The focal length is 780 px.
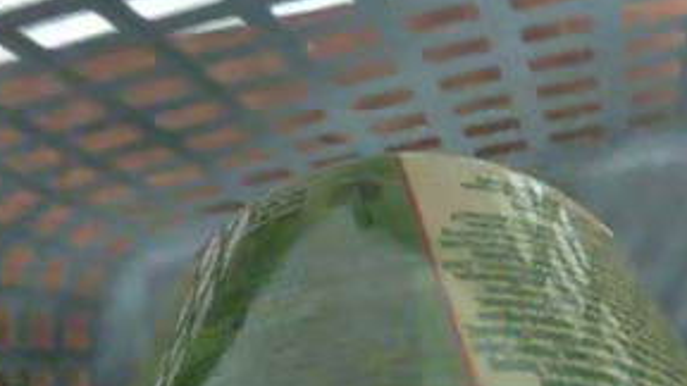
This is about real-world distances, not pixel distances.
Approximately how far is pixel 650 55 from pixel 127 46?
188 mm

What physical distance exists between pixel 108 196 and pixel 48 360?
9.2 cm

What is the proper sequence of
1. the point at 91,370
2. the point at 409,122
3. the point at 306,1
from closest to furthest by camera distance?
the point at 306,1 < the point at 409,122 < the point at 91,370

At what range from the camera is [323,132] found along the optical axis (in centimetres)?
33.2

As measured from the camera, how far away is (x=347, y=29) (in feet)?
0.868

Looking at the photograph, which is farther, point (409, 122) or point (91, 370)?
point (91, 370)

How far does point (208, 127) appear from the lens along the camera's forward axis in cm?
32.1

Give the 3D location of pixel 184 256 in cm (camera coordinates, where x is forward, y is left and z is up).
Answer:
(43.3, 8.3, -3.5)

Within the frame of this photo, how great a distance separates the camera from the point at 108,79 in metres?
0.284

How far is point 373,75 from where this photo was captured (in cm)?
29.2

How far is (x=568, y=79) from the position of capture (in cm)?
30.2

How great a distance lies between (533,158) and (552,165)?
0.041 ft

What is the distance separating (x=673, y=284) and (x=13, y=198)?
299 millimetres

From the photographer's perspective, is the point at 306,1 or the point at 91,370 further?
the point at 91,370

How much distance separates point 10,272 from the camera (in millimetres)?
383

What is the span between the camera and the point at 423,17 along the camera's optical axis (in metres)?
0.259

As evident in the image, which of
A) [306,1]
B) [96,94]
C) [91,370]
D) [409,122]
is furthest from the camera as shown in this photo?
[91,370]

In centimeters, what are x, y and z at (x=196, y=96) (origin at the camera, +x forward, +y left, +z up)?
(29.9, 5.2, 3.5)

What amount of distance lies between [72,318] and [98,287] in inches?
0.87

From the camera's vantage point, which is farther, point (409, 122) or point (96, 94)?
point (409, 122)

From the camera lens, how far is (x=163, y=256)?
43.6 cm

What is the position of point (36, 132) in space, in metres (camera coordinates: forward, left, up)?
(0.314, 0.115, 0.023)

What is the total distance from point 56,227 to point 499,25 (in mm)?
234
